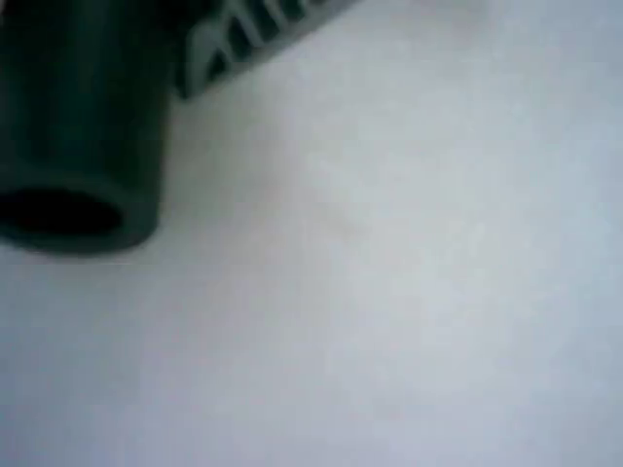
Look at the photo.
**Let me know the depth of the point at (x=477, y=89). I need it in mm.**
about 127 mm

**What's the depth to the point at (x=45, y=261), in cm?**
about 13.5 cm

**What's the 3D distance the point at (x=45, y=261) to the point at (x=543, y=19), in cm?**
about 15.9 cm

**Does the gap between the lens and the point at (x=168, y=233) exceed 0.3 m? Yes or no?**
no

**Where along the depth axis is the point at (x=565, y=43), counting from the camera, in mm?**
about 123 mm

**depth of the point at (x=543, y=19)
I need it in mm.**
about 121 mm

